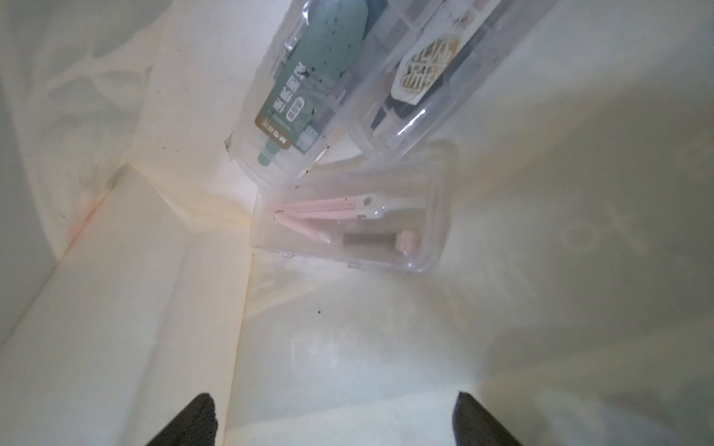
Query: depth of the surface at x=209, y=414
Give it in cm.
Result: Its depth is about 8.3 cm.
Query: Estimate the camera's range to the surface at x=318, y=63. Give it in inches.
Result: Roughly 5.4 in from the viewpoint.
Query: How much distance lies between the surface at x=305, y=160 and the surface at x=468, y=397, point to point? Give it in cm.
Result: Looks like 13.6 cm.
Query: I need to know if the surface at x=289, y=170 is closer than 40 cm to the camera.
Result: yes
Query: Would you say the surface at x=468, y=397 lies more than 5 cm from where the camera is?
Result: yes
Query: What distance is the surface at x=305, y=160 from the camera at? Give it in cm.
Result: It's about 17.4 cm away.
